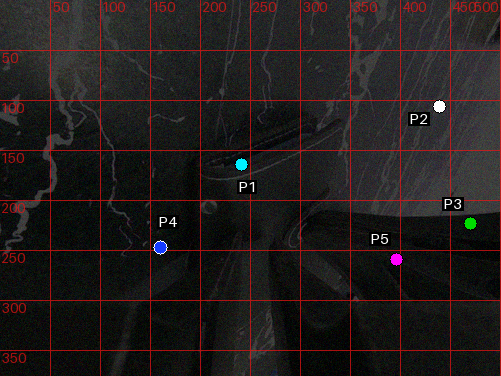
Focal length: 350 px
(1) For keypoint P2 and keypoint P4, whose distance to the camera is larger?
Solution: keypoint P2
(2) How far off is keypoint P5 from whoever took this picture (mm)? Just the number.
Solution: 146
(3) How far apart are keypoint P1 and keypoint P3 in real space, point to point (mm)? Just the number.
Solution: 101
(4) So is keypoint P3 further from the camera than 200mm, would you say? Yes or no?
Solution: no
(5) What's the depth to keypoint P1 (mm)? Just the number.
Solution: 133
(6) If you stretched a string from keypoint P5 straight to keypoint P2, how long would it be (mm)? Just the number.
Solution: 235
